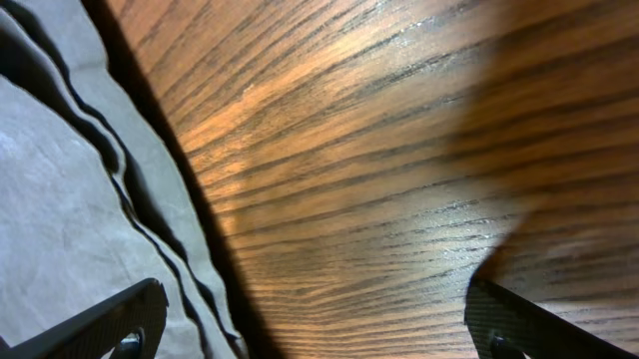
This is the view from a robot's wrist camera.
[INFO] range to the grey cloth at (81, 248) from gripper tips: 156 mm.
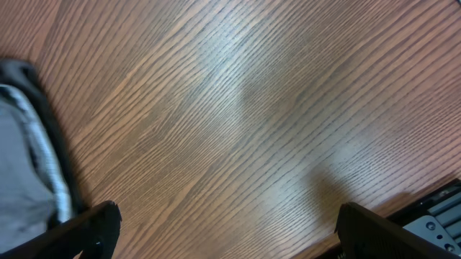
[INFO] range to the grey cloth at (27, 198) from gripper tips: 441 mm.
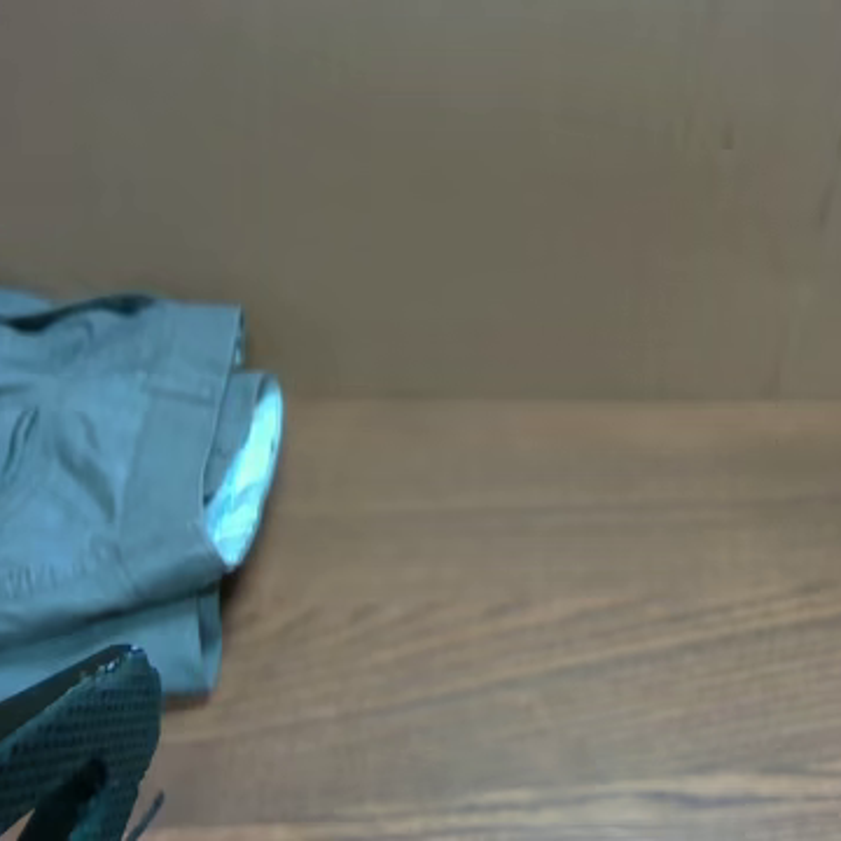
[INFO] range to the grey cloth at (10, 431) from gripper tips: 441 mm.
